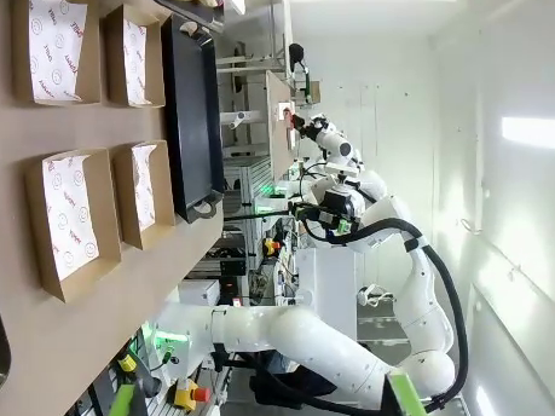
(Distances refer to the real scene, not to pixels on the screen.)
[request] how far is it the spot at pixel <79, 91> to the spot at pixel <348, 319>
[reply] About 2.55 m
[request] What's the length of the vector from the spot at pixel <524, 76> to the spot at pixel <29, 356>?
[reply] About 3.23 m
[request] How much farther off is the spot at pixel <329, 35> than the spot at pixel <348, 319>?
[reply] About 1.72 m
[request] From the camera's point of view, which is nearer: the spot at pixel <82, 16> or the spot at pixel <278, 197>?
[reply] The spot at pixel <82, 16>
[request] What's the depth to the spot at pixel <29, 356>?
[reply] About 0.36 m
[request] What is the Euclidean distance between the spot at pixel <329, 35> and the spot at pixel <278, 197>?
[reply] About 2.42 m
